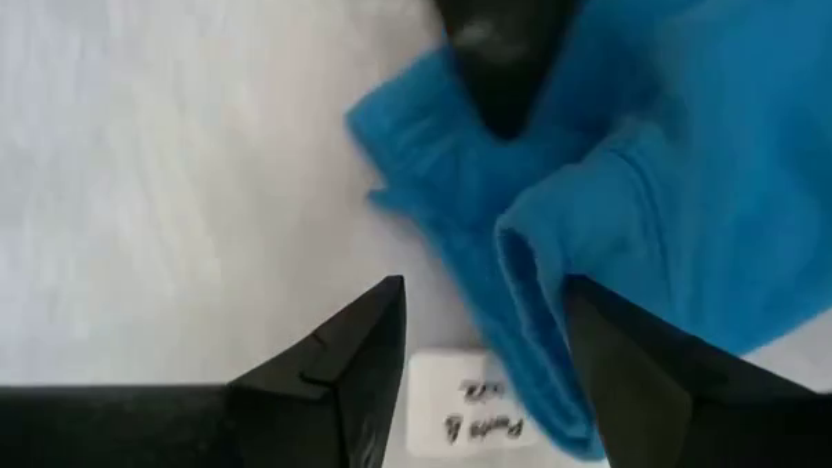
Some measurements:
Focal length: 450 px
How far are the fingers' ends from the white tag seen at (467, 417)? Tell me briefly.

Estimated at 6.1 cm.

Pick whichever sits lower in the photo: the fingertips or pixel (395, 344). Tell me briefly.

In the photo, pixel (395, 344) appears lower than the fingertips.

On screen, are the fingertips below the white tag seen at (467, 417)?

No.

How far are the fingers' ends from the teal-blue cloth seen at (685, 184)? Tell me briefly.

Estimated at 7.2 cm.

